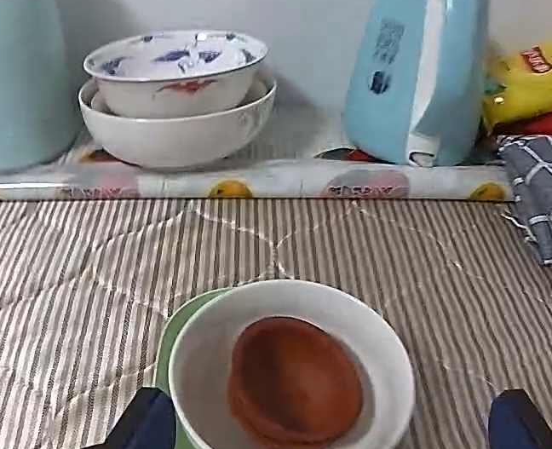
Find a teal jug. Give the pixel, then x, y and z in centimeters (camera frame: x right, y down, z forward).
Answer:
(9, 60), at (-25.9, -16.0, 44.2)

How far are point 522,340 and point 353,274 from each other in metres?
0.145

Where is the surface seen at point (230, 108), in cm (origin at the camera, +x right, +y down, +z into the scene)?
(-4.4, -10.8, 48.3)

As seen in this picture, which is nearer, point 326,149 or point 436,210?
point 436,210

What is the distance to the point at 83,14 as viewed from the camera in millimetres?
551

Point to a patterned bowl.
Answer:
[175, 72]

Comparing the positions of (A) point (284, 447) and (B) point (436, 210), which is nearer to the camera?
(A) point (284, 447)

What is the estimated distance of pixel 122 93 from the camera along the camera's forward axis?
442mm

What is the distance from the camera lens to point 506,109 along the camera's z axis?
1.770 feet

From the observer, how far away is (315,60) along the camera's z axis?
614 millimetres

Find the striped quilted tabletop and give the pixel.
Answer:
(1, 350)

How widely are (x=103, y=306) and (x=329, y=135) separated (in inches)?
12.81

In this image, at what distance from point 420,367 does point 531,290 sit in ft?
0.460

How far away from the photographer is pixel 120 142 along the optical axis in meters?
0.451

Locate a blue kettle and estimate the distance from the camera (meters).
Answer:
[418, 68], 0.460 meters

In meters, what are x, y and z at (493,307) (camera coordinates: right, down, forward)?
(0.174, 0.066, 0.392)

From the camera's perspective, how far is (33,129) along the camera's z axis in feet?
1.612

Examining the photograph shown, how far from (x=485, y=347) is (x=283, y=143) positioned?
0.312 metres

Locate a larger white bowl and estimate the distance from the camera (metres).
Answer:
(180,132), 0.437 metres

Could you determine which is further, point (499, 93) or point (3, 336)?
point (499, 93)

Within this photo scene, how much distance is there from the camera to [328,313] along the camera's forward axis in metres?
0.296

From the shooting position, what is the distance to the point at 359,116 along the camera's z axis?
1.740ft
